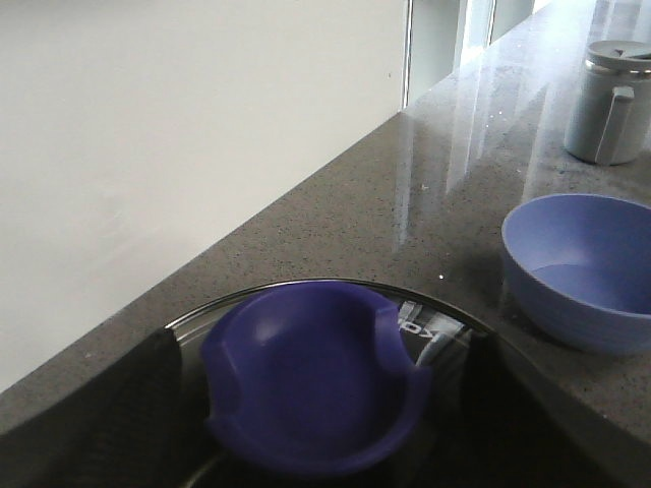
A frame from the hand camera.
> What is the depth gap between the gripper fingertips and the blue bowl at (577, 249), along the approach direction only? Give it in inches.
11.9 inches
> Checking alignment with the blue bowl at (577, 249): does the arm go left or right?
Right
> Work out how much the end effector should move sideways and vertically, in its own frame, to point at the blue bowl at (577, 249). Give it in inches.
Right: 8.7 inches / down: 4.0 inches
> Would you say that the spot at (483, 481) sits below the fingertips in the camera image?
Yes
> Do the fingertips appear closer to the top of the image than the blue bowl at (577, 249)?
No
